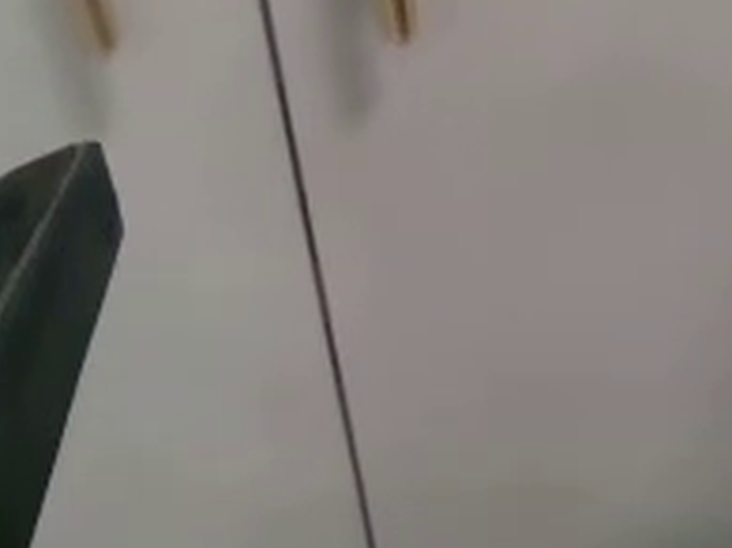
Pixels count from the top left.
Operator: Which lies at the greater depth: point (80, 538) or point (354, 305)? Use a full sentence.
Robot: Of the two, point (80, 538) and point (354, 305), the farther is point (80, 538).
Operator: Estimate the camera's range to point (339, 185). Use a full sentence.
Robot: Along the camera's viewing axis, point (339, 185) is 38.0 cm out.
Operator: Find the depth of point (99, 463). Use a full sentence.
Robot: Point (99, 463) has a depth from the camera of 48.6 cm.
